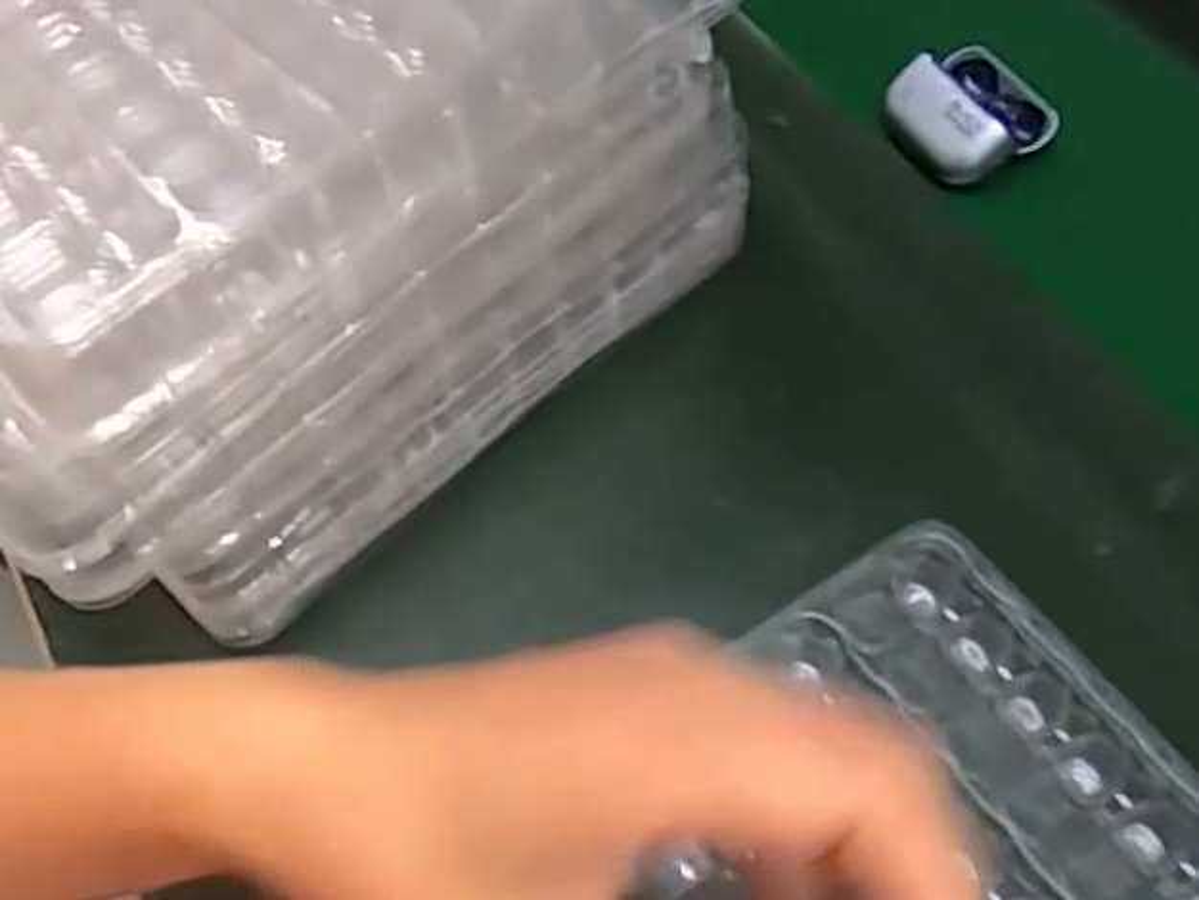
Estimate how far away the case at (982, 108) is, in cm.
48.9
